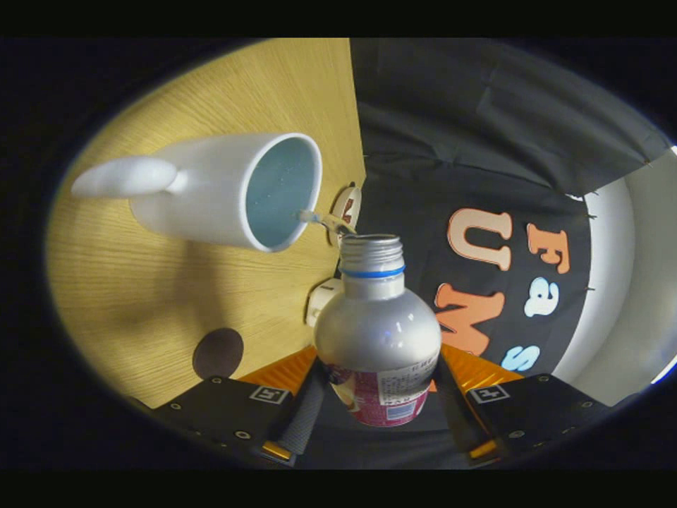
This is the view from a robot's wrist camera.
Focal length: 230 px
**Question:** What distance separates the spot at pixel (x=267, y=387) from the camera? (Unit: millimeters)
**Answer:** Depth: 77 millimeters.

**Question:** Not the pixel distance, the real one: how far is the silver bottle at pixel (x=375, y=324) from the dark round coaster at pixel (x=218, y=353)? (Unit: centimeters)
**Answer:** approx 24.5 centimeters

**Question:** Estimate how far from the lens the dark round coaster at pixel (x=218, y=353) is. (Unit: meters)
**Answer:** Its depth is about 0.231 meters.

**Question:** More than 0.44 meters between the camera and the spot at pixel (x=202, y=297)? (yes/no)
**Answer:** no

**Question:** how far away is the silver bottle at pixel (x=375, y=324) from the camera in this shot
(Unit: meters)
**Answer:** Somewhere near 0.094 meters.

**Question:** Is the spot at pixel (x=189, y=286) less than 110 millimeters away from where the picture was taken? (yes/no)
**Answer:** no

